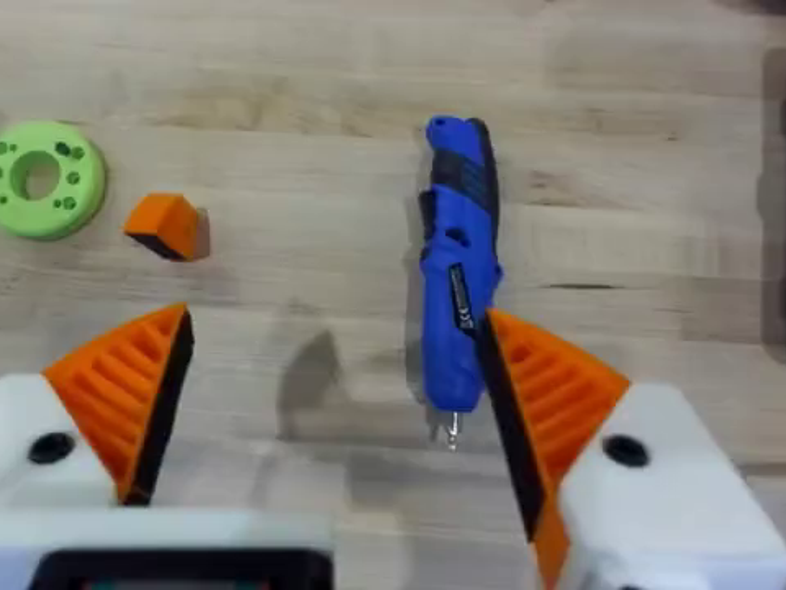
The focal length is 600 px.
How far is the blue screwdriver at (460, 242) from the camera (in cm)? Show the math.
Real span ≈ 20.1 cm
Edges: (459, 118), (463, 415)
Span in the image = √((463 − 459)² + (415 − 118)²) = 297 px
Depth = focal length × real span ÷ span in the image = 600 × 20.1 ÷ 297 = 40.6 cm
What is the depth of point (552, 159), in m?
0.444
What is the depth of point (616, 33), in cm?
45.8
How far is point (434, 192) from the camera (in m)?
0.412
